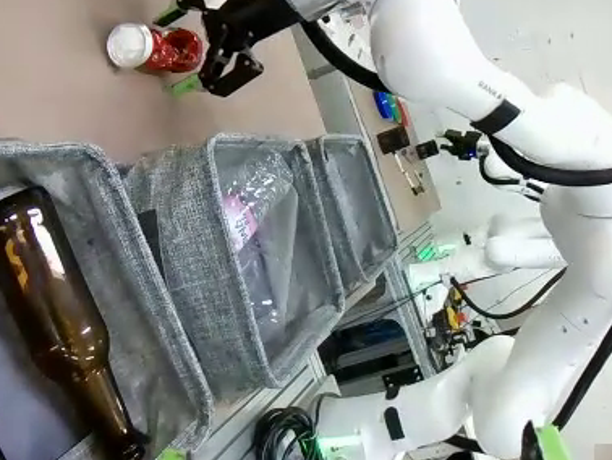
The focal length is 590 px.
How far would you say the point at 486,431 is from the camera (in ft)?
2.783

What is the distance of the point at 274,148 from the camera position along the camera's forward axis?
0.648 m

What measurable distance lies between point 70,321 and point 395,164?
199.4cm

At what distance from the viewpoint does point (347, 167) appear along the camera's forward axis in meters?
1.070

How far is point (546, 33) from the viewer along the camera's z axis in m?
3.177

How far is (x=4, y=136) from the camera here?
40.3cm

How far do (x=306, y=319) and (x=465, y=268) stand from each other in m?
1.537

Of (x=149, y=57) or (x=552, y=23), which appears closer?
(x=149, y=57)

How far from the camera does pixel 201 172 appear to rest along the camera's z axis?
45.4cm

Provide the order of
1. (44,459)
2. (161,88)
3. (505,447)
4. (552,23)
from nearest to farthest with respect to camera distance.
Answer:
(44,459), (161,88), (505,447), (552,23)

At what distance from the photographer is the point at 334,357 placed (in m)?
2.344

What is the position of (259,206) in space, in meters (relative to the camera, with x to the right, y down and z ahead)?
(-0.045, -0.023, 0.568)

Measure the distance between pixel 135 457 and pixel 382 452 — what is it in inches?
26.61

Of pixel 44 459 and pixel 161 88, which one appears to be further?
pixel 161 88

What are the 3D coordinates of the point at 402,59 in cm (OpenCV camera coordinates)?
(8.4, -15.5, 50.9)

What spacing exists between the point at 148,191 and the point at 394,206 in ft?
5.419

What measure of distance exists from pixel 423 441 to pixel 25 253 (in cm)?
78.4

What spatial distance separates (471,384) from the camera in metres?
0.919

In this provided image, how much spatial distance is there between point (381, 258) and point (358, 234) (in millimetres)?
99

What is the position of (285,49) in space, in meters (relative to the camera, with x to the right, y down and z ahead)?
(-0.041, -0.350, 1.102)

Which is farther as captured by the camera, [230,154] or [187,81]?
[187,81]

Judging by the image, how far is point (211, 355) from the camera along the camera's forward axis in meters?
0.471

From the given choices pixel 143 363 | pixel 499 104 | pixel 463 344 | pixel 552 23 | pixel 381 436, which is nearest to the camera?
pixel 143 363
